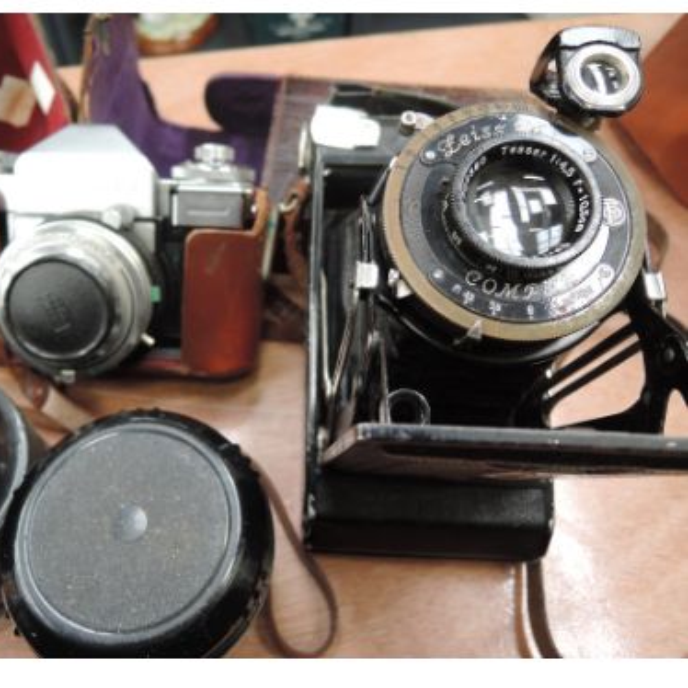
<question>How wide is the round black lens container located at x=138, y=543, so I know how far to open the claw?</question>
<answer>Somewhere near 84 millimeters.</answer>
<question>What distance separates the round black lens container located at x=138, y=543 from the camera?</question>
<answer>The camera is 359 millimeters from the round black lens container located at x=138, y=543.</answer>
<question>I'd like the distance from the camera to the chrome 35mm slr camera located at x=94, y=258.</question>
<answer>Somewhere near 398 millimeters.</answer>
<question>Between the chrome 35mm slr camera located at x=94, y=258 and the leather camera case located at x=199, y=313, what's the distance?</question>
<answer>Just about 52 millimeters.</answer>
